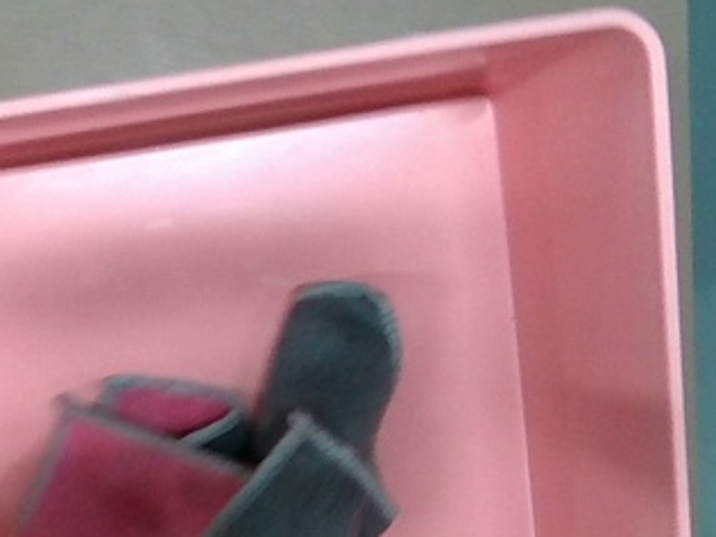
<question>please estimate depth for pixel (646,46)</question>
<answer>Roughly 236 millimeters.</answer>
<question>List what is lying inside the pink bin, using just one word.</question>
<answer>Cloth</answer>
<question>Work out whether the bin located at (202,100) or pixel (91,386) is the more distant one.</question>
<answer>Pixel (91,386) is deeper.</answer>
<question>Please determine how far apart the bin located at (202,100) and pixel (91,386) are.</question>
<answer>Approximately 129 millimeters.</answer>
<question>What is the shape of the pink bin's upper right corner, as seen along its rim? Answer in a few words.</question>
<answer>Rounded</answer>
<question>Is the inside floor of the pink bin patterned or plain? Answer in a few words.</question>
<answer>Plain, no pattern</answer>
